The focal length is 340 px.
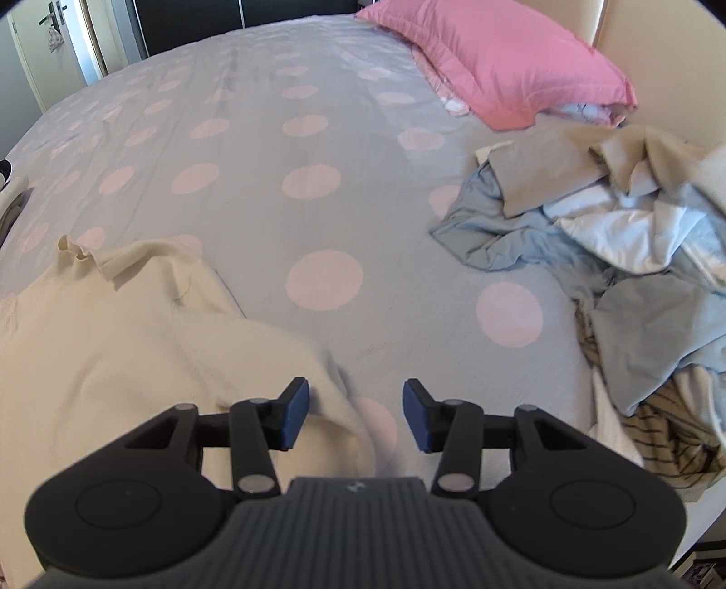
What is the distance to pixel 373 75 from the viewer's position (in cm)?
59.2

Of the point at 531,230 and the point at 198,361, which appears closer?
the point at 198,361

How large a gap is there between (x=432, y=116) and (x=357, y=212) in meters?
0.280

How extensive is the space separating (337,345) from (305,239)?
127 mm

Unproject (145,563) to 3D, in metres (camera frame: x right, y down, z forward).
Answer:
(-0.033, 0.039, 0.033)

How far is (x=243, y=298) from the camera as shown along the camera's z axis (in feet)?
1.004

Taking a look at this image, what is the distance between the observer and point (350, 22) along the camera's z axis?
0.903 m

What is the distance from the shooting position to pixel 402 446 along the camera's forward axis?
0.797 feet

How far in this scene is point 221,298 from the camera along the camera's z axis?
295 millimetres

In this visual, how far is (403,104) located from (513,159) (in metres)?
0.277

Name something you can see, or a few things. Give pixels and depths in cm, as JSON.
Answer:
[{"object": "pink pillow", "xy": [507, 59], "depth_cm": 47.3}]

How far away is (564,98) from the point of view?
494mm

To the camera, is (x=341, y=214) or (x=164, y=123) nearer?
(x=341, y=214)

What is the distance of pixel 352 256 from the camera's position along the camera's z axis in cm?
33.5

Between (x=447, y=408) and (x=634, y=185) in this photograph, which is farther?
(x=634, y=185)

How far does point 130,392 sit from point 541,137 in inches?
19.83

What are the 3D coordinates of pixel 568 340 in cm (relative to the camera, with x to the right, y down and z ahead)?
(20.3, 2.9, 29.2)

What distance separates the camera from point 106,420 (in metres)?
0.234
